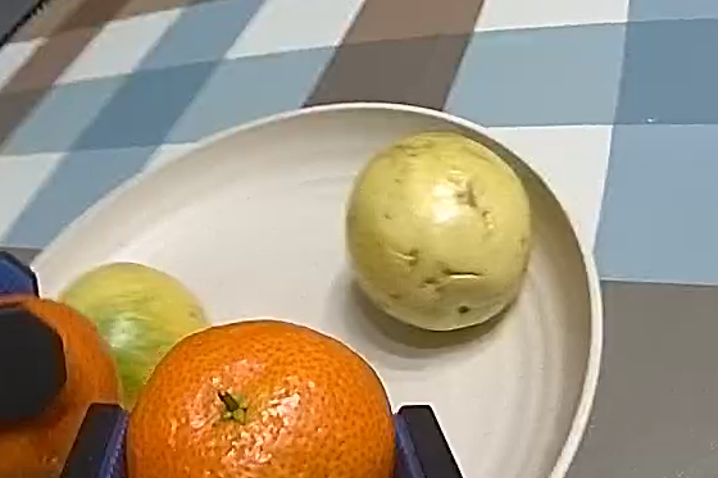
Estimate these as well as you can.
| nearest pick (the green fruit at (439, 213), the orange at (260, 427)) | the orange |
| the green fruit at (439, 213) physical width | 4.5 cm |
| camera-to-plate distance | 27.5 cm |
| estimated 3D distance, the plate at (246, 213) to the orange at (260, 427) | 17.4 cm |
